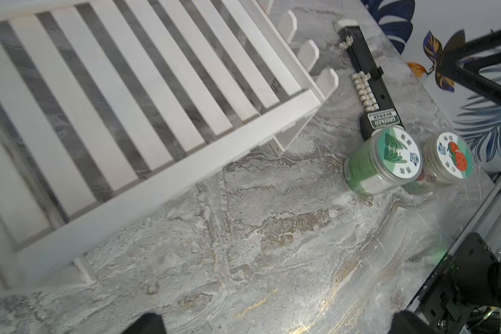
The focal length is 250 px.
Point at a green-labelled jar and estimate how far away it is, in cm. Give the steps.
Location: (384, 165)
Opposite edges: (373, 134), (390, 187)
Apparent size = sqrt((390 - 373)^2 + (187 - 134)^2) = 56 px
Physical size: about 7.7 cm
Distance = focal length * physical size / apparent size = 250 * 7.7 / 56 = 34.4 cm
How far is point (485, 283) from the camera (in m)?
0.375
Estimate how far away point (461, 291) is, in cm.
40.9
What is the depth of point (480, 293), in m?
0.382
